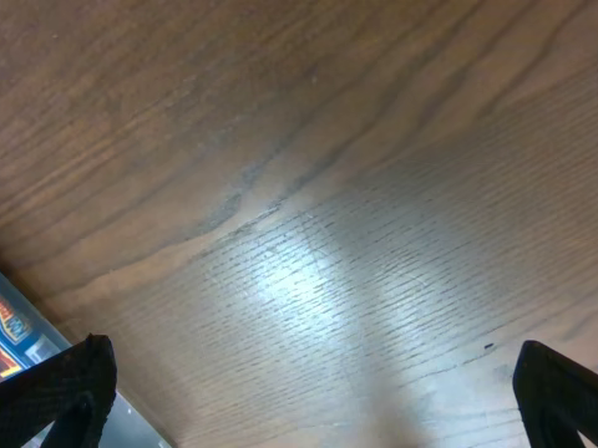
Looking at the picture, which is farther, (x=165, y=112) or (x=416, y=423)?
(x=416, y=423)

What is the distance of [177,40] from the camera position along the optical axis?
0.203m

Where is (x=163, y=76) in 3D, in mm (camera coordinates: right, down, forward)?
(-70, -76, 211)

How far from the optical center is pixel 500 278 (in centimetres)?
25.7

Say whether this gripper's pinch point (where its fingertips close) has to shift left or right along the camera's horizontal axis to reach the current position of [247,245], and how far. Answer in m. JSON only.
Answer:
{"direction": "left", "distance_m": 0.035}

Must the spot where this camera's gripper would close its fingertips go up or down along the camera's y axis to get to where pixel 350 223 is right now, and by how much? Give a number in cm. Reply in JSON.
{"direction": "up", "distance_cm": 3.5}

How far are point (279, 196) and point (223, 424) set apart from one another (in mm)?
202

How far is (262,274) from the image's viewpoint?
10.25 inches

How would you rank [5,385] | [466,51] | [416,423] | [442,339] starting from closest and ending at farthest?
[5,385], [466,51], [442,339], [416,423]

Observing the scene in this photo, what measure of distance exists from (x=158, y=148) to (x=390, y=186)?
13.2 centimetres

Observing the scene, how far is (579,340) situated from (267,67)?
0.279 meters

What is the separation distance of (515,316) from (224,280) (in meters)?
0.197

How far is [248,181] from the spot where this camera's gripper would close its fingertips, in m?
0.154

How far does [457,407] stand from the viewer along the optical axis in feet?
1.014

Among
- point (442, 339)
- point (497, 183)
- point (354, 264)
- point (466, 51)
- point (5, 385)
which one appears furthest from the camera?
point (442, 339)

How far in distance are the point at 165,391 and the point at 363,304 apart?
0.166m

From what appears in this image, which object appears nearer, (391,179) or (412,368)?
(391,179)

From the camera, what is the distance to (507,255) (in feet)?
0.819

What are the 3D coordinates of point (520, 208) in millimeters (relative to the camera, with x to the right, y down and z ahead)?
(132, -9, 236)

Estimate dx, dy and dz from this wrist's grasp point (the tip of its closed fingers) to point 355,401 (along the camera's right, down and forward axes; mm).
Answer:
(40, 102, 213)

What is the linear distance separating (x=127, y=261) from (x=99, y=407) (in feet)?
0.595

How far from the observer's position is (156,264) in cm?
26.0

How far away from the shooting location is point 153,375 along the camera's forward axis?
30.2cm

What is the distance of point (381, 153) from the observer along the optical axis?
0.224m

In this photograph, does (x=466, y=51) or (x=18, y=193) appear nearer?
(x=466, y=51)

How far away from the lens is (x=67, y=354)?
8.3 cm

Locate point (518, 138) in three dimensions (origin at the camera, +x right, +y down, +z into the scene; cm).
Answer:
(12.2, -4.7, 21.8)
